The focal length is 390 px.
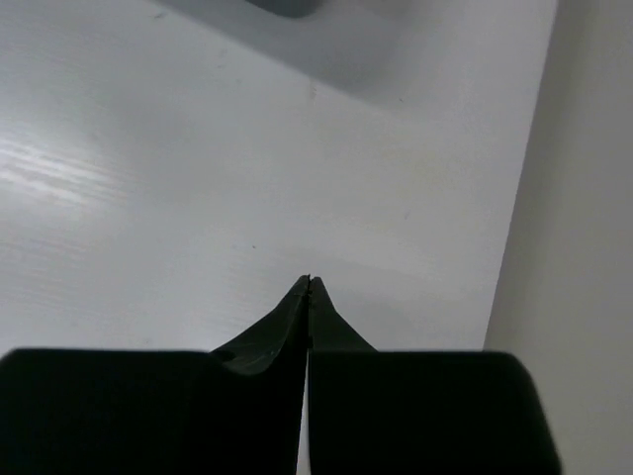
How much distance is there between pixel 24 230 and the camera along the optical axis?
0.795ft

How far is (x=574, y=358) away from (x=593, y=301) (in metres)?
0.05

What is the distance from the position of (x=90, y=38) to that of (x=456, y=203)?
31.5 cm

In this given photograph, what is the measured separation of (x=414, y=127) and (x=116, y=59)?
0.24 m

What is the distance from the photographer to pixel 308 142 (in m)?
0.31

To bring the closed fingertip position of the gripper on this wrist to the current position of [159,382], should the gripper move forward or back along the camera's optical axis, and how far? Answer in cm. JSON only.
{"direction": "back", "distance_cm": 11.7}

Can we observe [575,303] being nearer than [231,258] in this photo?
No

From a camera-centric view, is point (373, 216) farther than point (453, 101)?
No

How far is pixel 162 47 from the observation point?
26.8cm

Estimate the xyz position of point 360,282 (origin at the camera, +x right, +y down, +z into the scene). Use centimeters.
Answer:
(3.0, 4.0, 33.0)

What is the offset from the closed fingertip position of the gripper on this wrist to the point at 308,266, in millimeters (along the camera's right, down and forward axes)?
(-8, 7, 163)

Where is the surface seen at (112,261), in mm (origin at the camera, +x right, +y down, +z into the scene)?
(-144, 18, 261)

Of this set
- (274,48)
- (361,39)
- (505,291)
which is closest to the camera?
(274,48)

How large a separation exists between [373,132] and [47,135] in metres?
0.23

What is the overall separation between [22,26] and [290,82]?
17.3cm

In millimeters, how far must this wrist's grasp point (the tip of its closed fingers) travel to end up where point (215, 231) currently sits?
157

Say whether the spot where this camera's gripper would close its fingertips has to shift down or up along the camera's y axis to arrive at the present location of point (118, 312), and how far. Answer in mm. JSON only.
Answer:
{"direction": "down", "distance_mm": 34}

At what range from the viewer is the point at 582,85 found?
1.215 feet

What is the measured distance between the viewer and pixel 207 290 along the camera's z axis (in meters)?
0.28

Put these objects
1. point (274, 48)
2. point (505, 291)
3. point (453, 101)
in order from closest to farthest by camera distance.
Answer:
point (274, 48)
point (453, 101)
point (505, 291)

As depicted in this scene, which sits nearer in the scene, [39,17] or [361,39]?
[39,17]

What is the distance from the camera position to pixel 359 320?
331 millimetres

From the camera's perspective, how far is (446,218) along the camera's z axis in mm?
361

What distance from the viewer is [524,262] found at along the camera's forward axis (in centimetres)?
38.0

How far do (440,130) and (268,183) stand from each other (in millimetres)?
169

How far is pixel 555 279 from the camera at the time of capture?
349 mm

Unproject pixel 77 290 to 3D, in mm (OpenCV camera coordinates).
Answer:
(-164, 37, 254)
